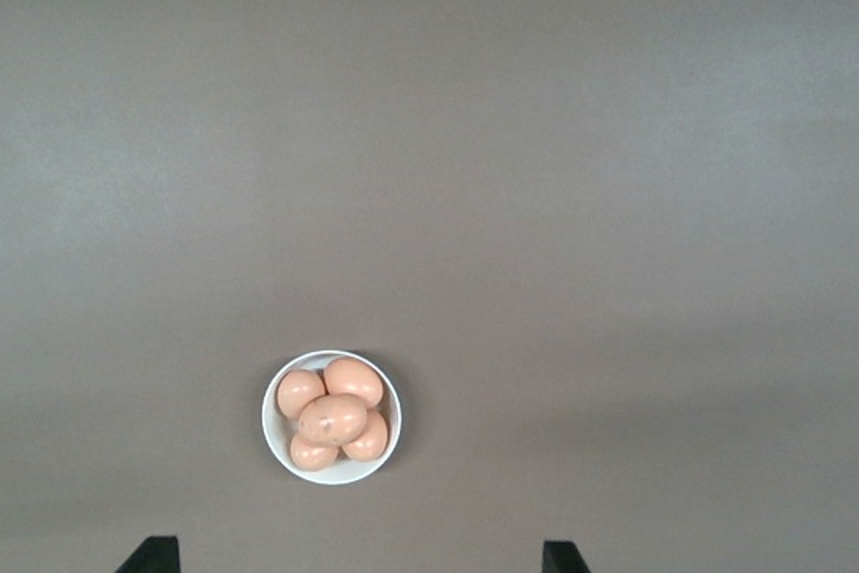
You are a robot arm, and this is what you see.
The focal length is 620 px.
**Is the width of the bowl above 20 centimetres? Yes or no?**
no

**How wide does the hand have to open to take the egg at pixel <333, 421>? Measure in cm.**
about 5.4 centimetres

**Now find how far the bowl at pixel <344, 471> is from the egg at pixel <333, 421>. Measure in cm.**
about 7.1 centimetres

